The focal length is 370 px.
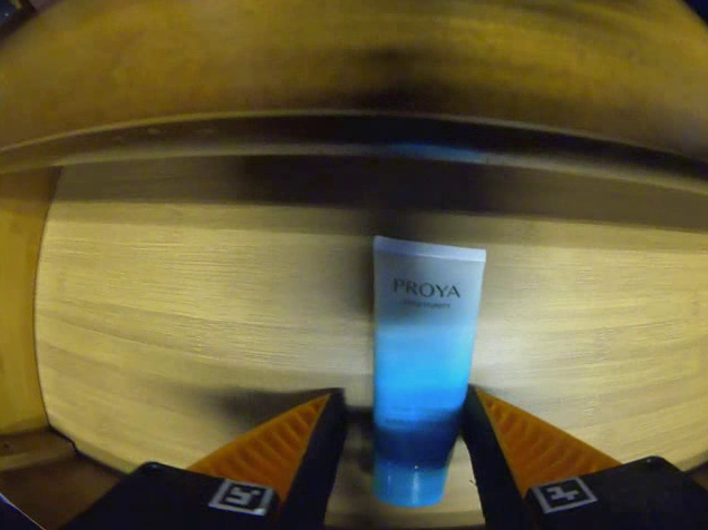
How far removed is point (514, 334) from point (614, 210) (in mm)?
79

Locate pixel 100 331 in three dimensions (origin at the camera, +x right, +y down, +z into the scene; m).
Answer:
(-0.142, 0.043, 0.164)

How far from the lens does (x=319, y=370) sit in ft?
0.492

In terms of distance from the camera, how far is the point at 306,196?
0.488 feet

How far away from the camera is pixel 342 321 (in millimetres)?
149

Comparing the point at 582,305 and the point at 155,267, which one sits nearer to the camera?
the point at 582,305

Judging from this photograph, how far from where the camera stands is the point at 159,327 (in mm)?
159

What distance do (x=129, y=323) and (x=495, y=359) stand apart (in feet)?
0.582

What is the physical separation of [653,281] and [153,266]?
247 millimetres

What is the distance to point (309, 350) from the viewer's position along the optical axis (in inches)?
5.93

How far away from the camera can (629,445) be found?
5.15 inches

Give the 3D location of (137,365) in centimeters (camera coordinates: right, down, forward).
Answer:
(-11.6, 6.1, 16.1)

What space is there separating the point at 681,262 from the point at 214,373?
243mm

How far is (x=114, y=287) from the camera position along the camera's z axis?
0.164 meters

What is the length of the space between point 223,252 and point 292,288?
38mm

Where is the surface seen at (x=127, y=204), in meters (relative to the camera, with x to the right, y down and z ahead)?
(-0.119, -0.034, 0.161)

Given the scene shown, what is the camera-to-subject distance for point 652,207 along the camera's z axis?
0.422 ft

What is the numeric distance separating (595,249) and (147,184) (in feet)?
0.712

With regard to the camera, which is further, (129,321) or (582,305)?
(129,321)

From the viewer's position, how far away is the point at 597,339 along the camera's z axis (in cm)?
13.7
